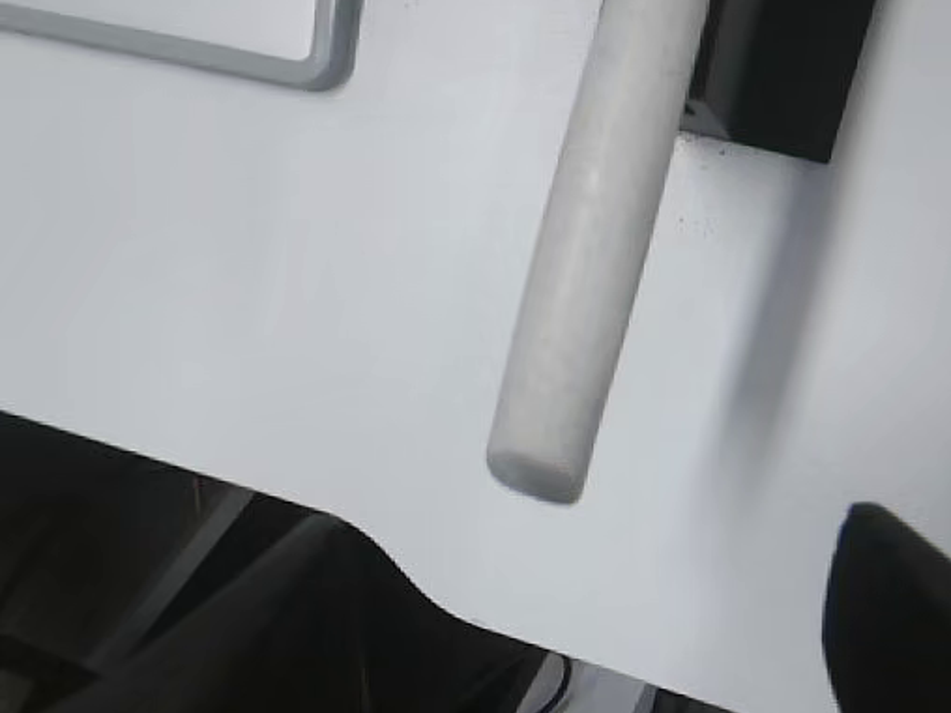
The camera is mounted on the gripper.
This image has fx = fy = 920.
Q1. In the wrist camera image, what side-to-side and up-down translation aligns the tool tip with the handle?
Options: 4 mm right, 42 mm down | 4 mm right, 42 mm up
A1. 4 mm right, 42 mm up

Q2. Along the gripper's axis, how far is the handle ahead of the jaws?
Options: 32 mm | 11 mm | 55 mm | 19 mm
A2. 55 mm

